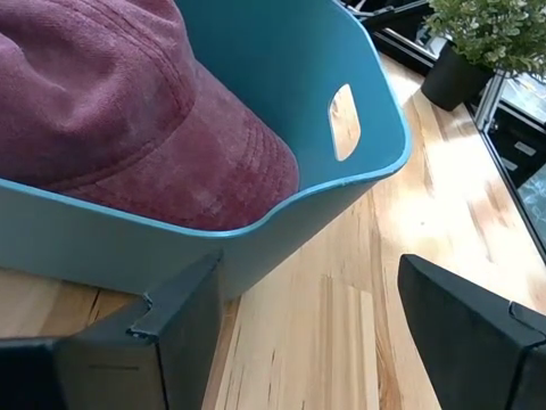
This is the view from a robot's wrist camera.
Q: Is the dark red fabric cap near (94, 103) on the gripper's right or left side?
A: right
B: left
A: B
Q: Is the teal plastic bin near (369, 103) on the gripper's right or left side?
A: right
B: left
A: A
Q: How far does the hand have to reach forward to get level with the dark red fabric cap near (94, 103)?
A: 2.5 in
B: 1.5 in
A: B
